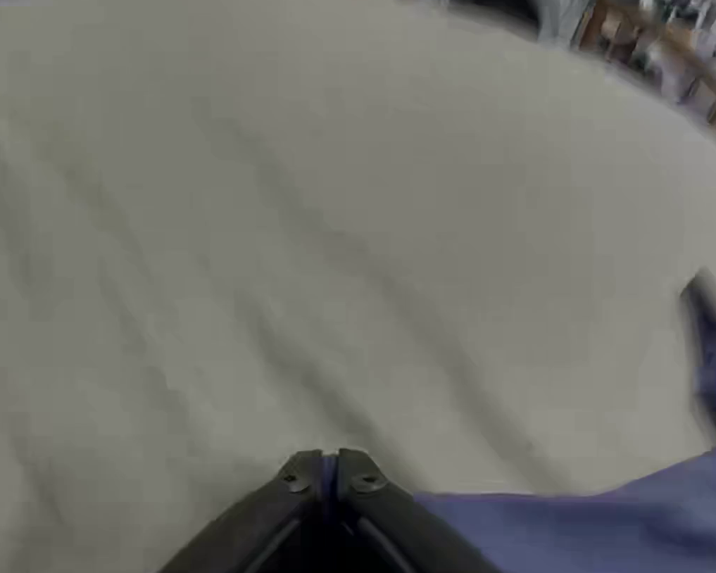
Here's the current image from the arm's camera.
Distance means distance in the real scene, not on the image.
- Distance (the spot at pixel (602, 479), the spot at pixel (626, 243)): 0.212 metres.
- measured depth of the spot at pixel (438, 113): 0.325 metres.
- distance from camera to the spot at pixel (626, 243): 0.294 metres.
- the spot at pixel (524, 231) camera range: 0.258 metres.
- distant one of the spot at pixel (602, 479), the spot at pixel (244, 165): The spot at pixel (244, 165).
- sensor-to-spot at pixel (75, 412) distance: 0.123 metres.
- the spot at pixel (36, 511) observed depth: 0.097 metres.
